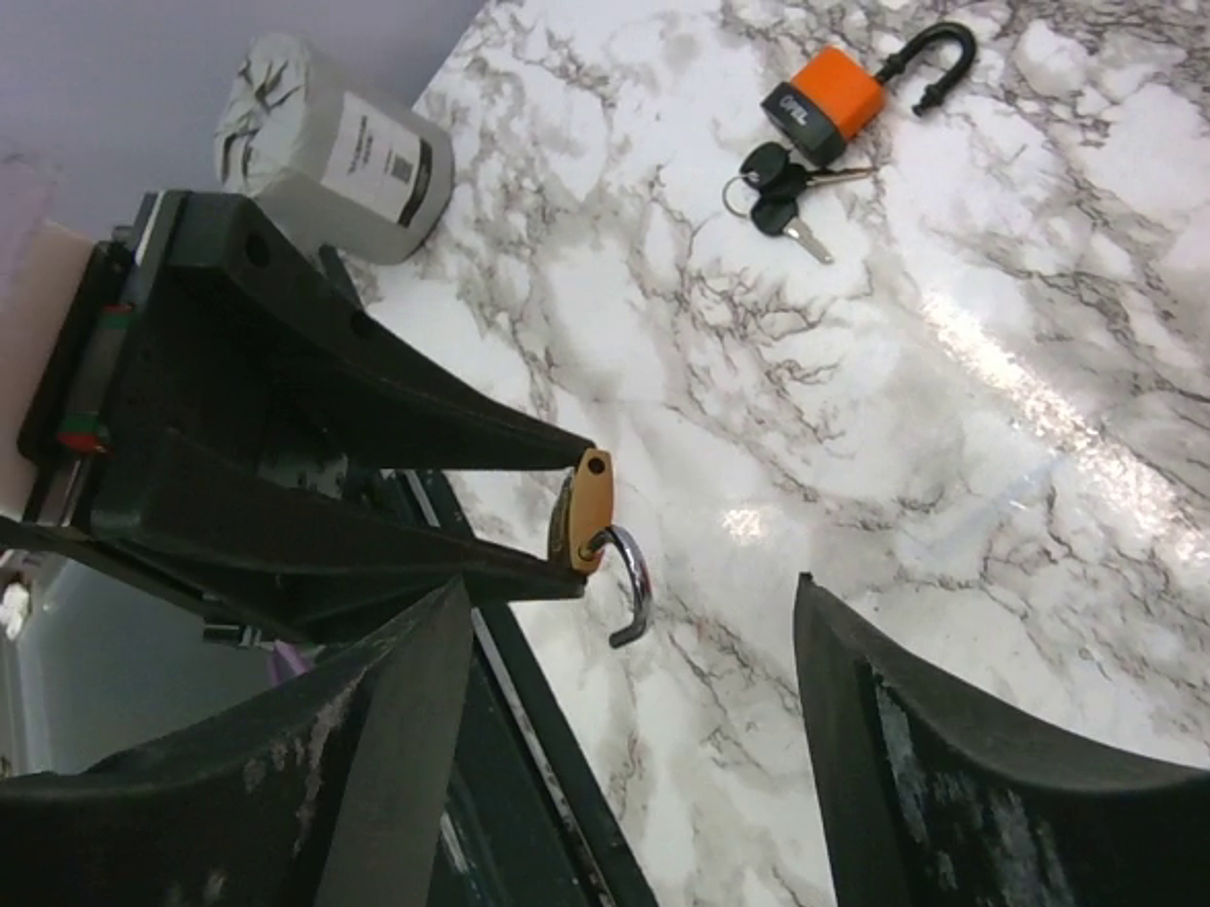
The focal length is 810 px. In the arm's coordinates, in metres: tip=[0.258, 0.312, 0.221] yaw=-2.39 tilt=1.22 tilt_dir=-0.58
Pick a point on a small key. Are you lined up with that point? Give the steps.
Small key: pixel (774, 216)
Where the gripper would land, going straight down: (942, 665)
Gap right in the picture ~ -0.054 m
Gap up in the picture ~ 0.216 m
Picture right, in the arm's axes = (cos(yaw), sin(yaw)) = (cos(-2.39), sin(-2.39)) = (-0.731, -0.683)
Picture up, in the arm's axes = (-sin(yaw), cos(yaw)) = (0.683, -0.731)
Move = gap right * picture right + gap up * picture up = -0.054 * (-0.731, -0.683) + 0.216 * (0.683, -0.731) = (0.187, -0.121) m
New position = tip + move = (0.258, 0.312) + (0.187, -0.121) = (0.445, 0.191) m
Length of the move = sqrt(0.187**2 + (-0.121)**2) = 0.223 m
Lined up (within 0.02 m)? 0.223 >= 0.02, so no
